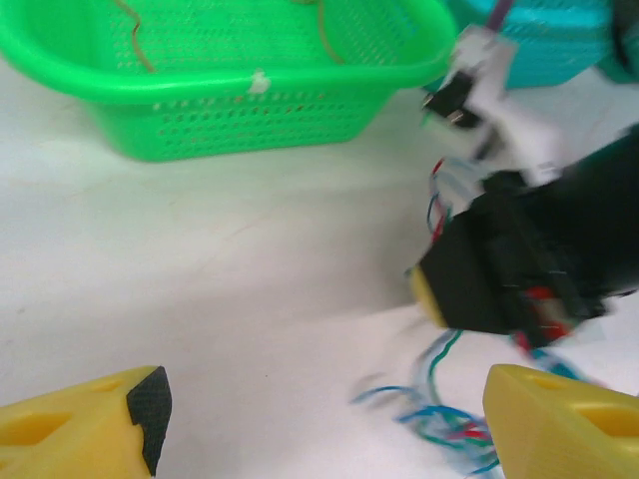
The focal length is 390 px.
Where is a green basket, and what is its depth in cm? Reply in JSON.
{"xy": [247, 79], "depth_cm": 18.9}
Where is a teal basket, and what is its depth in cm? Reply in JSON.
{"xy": [562, 35], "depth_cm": 31.6}
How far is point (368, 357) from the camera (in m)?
0.237
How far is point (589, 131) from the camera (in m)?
0.414
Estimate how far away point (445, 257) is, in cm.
18.8
